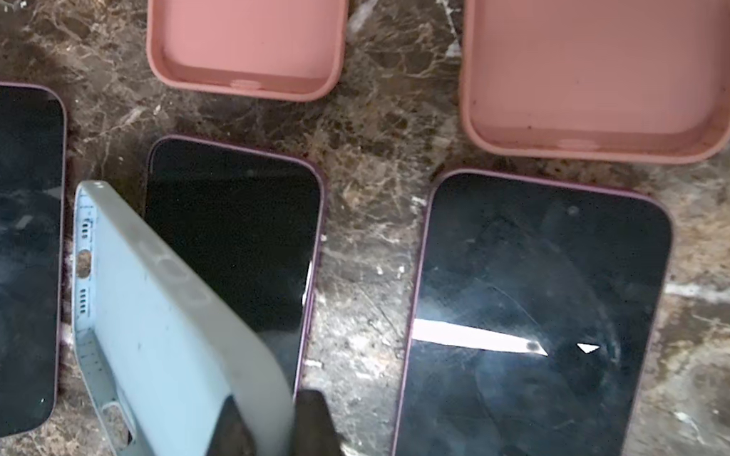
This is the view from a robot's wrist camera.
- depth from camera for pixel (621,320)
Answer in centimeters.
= 17.2
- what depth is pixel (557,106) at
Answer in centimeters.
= 16.4
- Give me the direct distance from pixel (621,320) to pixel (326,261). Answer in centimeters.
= 9.5
